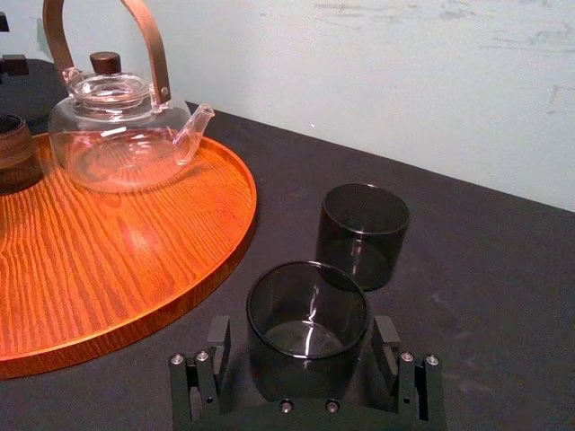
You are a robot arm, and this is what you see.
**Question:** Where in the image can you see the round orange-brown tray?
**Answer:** (108,259)

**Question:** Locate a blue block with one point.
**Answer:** blue block not visible

